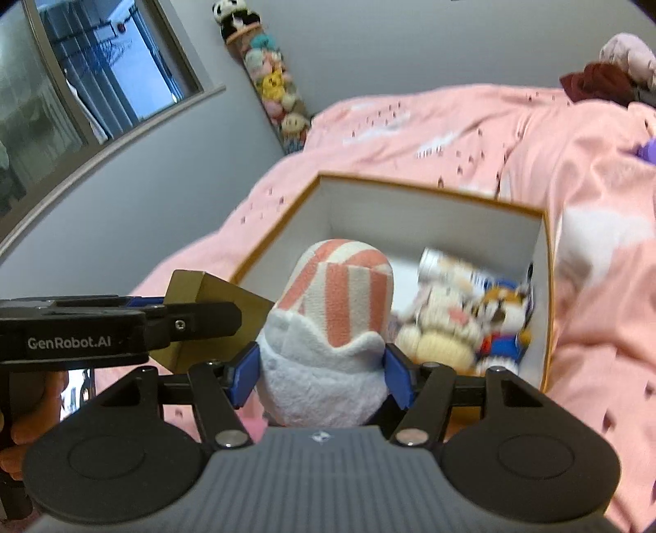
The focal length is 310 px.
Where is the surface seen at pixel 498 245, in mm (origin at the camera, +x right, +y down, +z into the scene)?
(218, -38, 341)

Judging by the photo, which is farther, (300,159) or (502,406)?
(300,159)

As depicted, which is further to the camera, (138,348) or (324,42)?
(324,42)

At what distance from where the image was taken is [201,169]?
1538mm

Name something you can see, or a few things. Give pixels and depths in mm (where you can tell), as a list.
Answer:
- gold box (212, 295)
- pink-and-white striped plush (332, 328): 123 mm

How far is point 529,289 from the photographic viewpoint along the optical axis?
28.9 centimetres

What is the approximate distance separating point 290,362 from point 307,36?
2177 mm

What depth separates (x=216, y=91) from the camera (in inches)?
61.27

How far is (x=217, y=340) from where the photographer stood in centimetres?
16.5

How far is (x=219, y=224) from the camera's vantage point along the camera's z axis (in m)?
1.688

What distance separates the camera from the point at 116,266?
45.10 inches

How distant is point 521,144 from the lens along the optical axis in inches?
15.60

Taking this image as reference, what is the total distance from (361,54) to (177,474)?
2147 millimetres

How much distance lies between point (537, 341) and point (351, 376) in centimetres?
21.2

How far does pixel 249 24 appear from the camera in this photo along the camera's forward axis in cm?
145.5

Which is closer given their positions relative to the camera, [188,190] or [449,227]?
[449,227]

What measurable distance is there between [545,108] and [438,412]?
752mm

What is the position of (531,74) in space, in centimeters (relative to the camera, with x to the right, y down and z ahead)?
(127.0, -124.2, 124.8)
